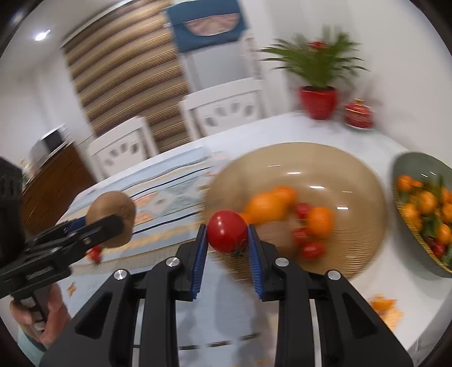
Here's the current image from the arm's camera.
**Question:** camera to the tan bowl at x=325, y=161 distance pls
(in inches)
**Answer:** Roughly 11.0 in from the viewpoint.

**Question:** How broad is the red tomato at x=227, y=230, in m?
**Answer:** Roughly 0.027 m.

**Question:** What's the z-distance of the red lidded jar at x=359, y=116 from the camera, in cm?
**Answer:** It's about 38.2 cm away.

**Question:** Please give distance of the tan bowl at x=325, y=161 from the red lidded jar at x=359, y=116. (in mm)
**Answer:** I get 297 mm.

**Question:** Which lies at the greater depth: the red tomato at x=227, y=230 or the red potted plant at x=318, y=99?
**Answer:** the red potted plant

